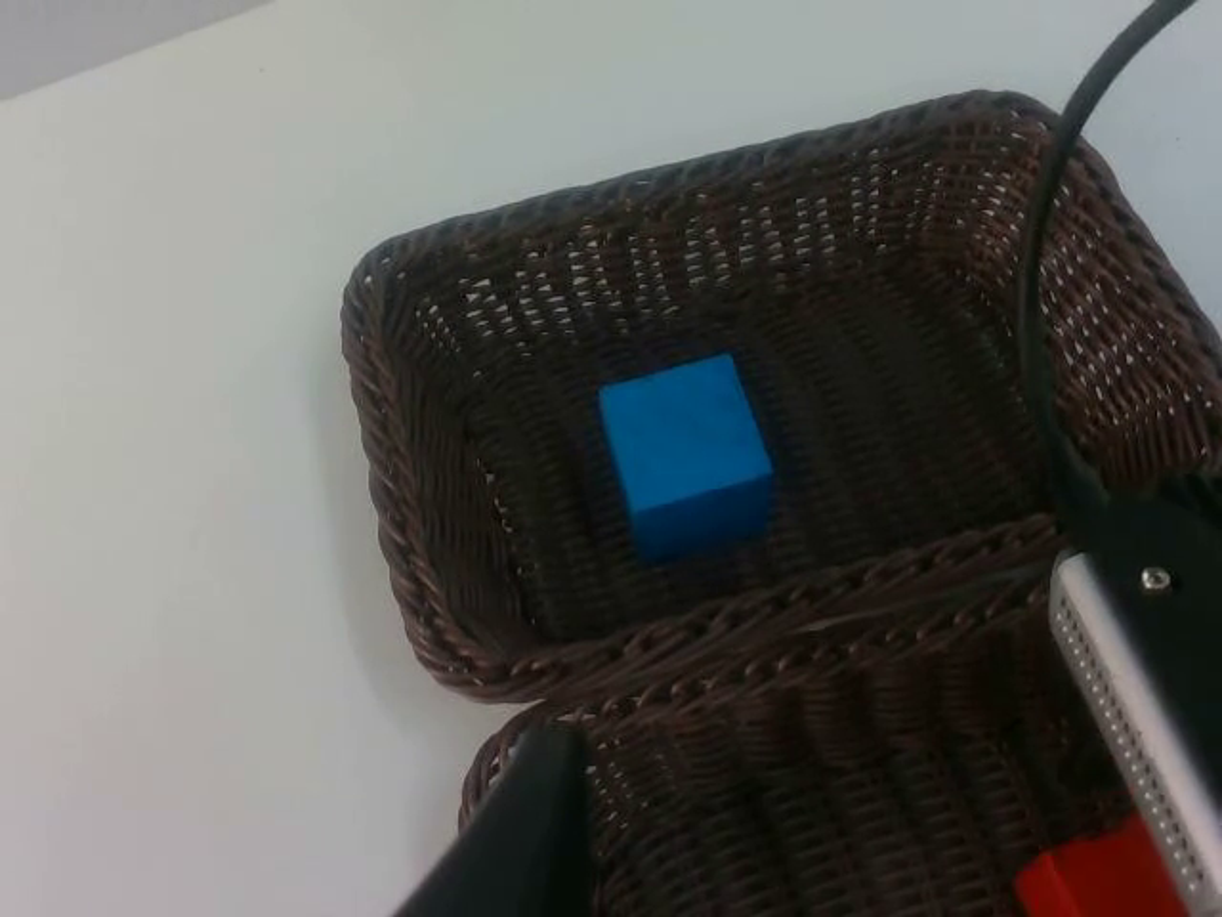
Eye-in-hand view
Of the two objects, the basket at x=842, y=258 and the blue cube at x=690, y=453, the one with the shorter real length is the blue cube.
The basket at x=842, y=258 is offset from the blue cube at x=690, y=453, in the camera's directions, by 6.9 cm right, 8.3 cm up and 9.4 cm forward.
